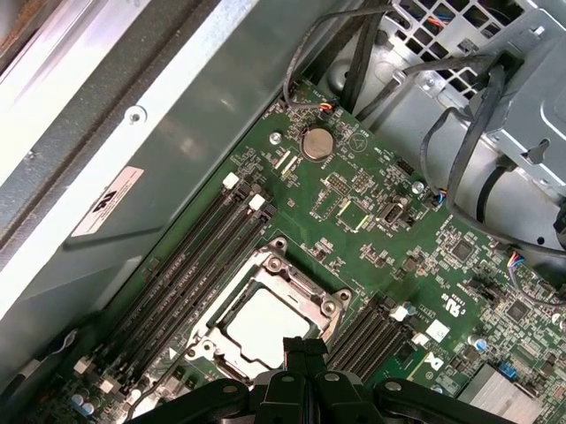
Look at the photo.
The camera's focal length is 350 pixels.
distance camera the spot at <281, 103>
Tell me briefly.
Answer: The spot at <281, 103> sits 226 millimeters from the camera.
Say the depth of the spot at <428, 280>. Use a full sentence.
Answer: The range from the camera to the spot at <428, 280> is 238 millimeters.
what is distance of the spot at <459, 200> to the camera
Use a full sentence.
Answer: The spot at <459, 200> has a depth from the camera of 249 millimeters.
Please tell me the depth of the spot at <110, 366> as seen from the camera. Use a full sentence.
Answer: Seen from the camera, the spot at <110, 366> lies at a depth of 224 millimeters.
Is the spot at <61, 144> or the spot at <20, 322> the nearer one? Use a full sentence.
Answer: Of the spot at <61, 144> and the spot at <20, 322>, nearest the camera position is the spot at <61, 144>.
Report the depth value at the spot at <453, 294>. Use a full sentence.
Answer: From where the picture was taken, the spot at <453, 294> is about 238 millimeters away.
